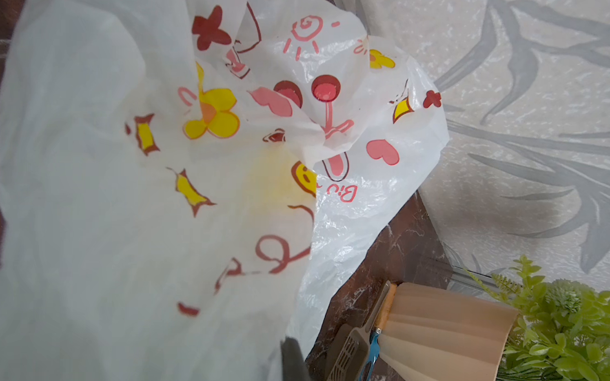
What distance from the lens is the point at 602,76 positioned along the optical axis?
1.072 ft

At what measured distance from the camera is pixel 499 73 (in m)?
0.37

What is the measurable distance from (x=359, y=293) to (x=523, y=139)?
0.33 m

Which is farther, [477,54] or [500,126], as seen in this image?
[500,126]

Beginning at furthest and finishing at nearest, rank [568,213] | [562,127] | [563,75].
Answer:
[568,213] → [562,127] → [563,75]

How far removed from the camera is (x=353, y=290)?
1.503ft

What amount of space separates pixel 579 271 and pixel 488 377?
0.38 metres

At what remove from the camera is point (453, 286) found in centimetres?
82.6

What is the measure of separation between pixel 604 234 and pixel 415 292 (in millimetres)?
308

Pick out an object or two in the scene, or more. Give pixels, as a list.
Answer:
- bag (144, 208)

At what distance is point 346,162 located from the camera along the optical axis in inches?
8.91

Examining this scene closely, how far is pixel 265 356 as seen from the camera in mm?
86

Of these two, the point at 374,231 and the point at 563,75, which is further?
the point at 563,75

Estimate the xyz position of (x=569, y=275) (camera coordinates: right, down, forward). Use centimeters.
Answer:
(55.2, 16.9, 62.6)

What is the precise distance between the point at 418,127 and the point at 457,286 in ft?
2.48

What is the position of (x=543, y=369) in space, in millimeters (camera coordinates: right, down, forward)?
(323, 230, 400)

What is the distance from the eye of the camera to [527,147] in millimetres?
438

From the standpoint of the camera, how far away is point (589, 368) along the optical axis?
1.087 ft
